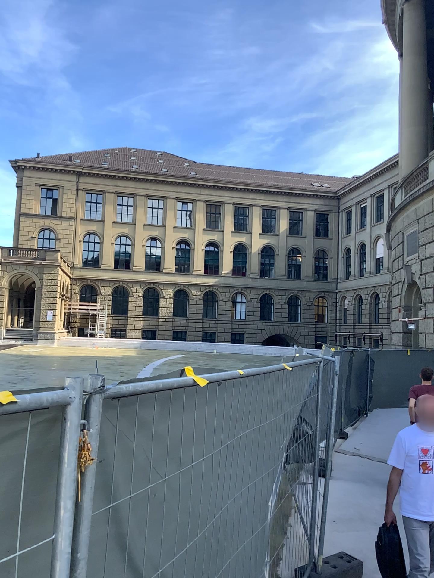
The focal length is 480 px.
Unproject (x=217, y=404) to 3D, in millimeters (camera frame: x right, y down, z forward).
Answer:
(4, 559, 2213)

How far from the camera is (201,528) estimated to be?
2275mm

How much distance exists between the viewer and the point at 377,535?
3781mm

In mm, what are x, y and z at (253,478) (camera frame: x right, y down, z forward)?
(213, 1127, 2764)

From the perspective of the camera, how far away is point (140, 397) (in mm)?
1531

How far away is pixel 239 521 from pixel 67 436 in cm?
214

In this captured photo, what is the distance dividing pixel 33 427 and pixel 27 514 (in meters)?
0.28

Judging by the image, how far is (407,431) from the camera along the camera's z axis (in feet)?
12.1

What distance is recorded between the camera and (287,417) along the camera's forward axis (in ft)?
10.6

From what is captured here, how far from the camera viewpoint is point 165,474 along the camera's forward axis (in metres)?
1.89

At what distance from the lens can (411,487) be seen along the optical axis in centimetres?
364

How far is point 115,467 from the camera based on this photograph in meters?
1.45

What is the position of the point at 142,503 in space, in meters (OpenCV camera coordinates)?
(-0.28, 0.85, 1.85)

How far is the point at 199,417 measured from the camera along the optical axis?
82.1 inches
